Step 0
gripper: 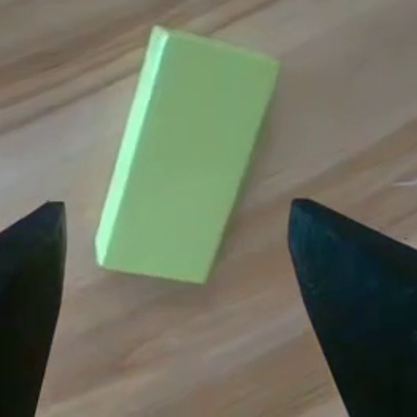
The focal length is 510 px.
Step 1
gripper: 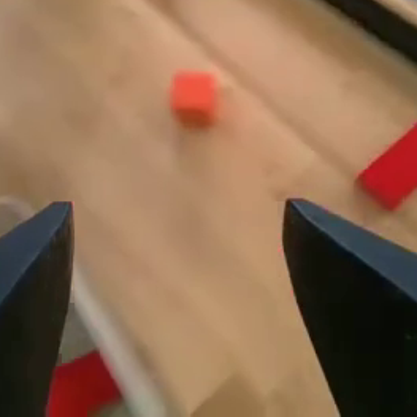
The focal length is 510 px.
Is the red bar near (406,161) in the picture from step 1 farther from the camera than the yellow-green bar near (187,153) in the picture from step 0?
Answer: yes
